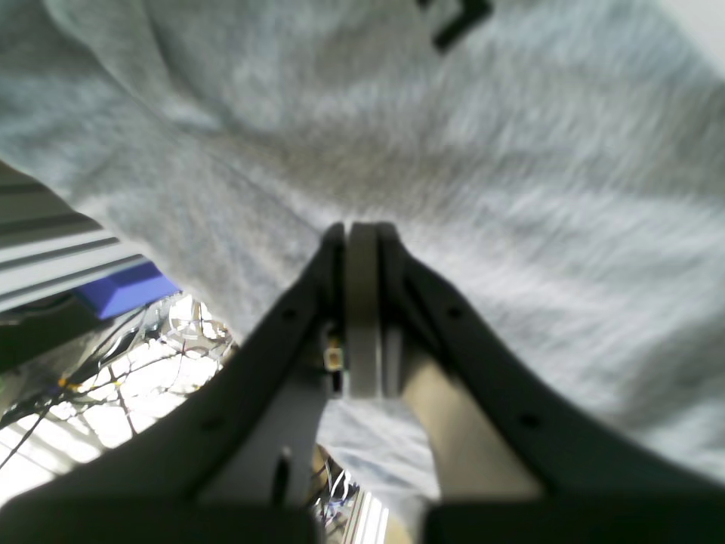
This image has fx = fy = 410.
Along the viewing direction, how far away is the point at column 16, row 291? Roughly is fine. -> approx. 25 cm
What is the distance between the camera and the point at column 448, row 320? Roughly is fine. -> approx. 8 cm
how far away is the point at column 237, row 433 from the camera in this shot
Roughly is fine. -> approx. 6 cm
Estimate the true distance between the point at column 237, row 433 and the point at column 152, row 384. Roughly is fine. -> approx. 129 cm
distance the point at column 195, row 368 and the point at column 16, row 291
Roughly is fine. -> approx. 97 cm
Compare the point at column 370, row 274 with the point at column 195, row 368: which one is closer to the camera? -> the point at column 370, row 274
